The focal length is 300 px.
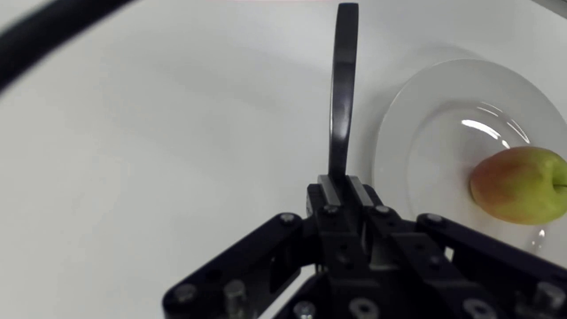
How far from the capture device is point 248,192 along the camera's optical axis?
248mm

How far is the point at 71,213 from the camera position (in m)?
0.214

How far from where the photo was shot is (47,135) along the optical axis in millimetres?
218

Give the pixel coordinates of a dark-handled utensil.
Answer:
[343, 88]

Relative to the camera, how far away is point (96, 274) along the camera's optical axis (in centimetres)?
21.2

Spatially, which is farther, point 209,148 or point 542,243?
point 542,243

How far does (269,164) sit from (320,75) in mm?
99

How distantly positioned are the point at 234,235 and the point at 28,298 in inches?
5.47

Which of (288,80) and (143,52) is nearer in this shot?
(143,52)

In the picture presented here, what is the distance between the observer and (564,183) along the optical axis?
242 millimetres

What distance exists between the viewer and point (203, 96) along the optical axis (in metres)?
0.252

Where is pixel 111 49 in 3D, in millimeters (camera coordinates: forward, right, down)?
(240, -132, -87)

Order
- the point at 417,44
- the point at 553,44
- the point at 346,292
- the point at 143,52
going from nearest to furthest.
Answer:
1. the point at 346,292
2. the point at 143,52
3. the point at 417,44
4. the point at 553,44

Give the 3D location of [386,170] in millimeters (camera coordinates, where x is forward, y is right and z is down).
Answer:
(259, 92, 10)

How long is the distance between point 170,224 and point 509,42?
1.384 ft

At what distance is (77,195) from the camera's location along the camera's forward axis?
0.217m

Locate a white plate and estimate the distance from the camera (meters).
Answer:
(394, 146), 0.267 meters

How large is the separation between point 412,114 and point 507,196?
0.332 ft

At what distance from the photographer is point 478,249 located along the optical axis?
102mm
